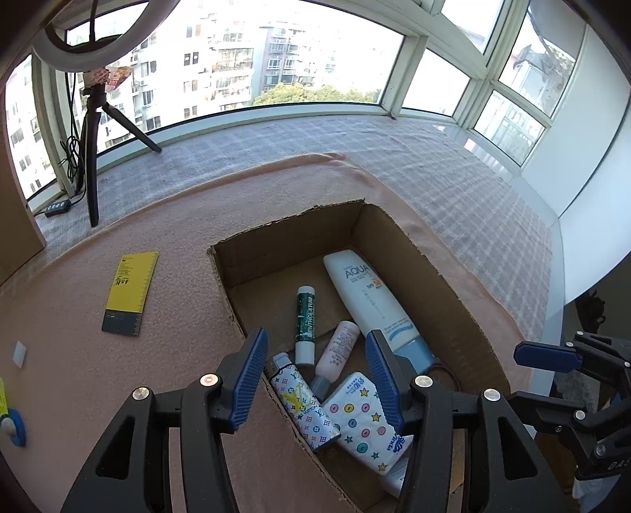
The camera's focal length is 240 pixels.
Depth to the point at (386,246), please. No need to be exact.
Around 10 in.
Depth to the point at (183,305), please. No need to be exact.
Around 8 in.
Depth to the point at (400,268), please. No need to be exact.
Around 9 in.
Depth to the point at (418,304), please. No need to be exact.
Around 9 in.
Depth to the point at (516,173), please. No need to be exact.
Around 34 in.
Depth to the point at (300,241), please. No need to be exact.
Around 9 in.
